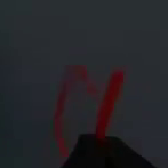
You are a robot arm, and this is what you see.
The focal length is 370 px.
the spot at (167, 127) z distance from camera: 0.260 metres
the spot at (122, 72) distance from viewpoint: 0.266 metres
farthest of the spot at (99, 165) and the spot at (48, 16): The spot at (48, 16)
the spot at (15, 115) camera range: 0.249 metres
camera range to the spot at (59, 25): 0.269 metres
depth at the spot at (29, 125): 0.249 metres
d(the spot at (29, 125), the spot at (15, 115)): 0.011 metres
